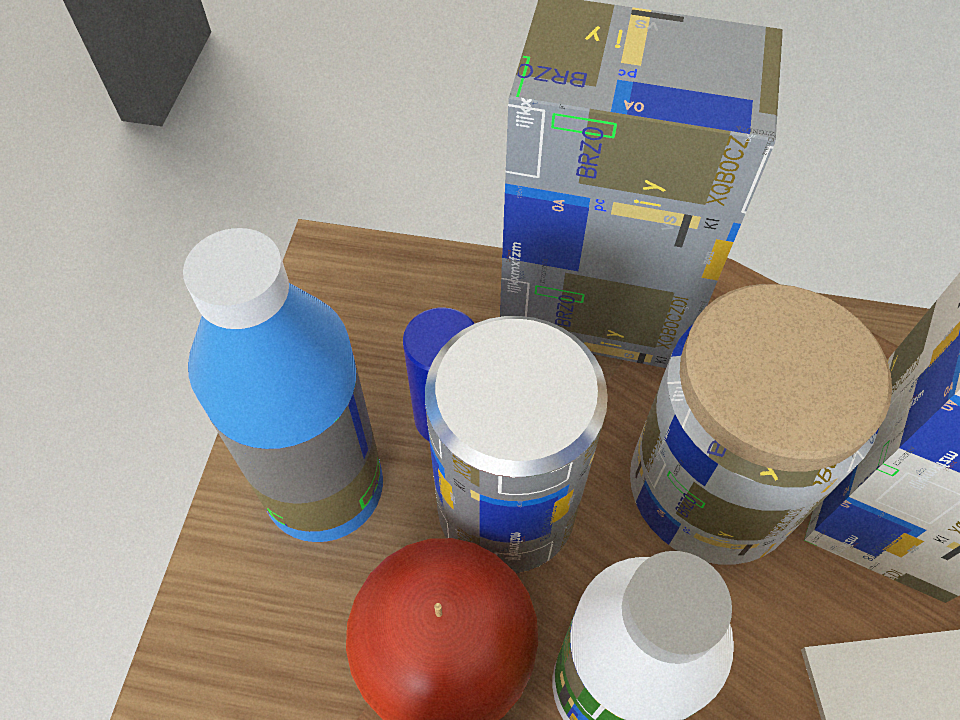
The distance between the lens and the can seen at column 513, row 435 is 28.8cm.
The distance of the spot at pixel column 944, row 350 from the box seen at column 631, row 168 is about 13.2cm.
The bottle seen at column 646, row 641 sits 23.9cm from the camera.
Ranking the box seen at column 631, row 168 and the spot at pixel column 134, row 476 by depth, the farther comes out as the spot at pixel column 134, row 476.
The estimated distance from the can seen at column 513, row 435 to the bottle seen at column 646, row 641 is 8.2cm.
Between the spot at pixel column 360, row 86 and the spot at pixel column 885, row 472, the lens is nearest to the spot at pixel column 885, row 472.
The spot at pixel column 944, row 350 is at a depth of 30.1cm.
Given the spot at pixel column 547, row 467 and the spot at pixel column 692, row 30, the farther one from the lens is the spot at pixel column 692, row 30.
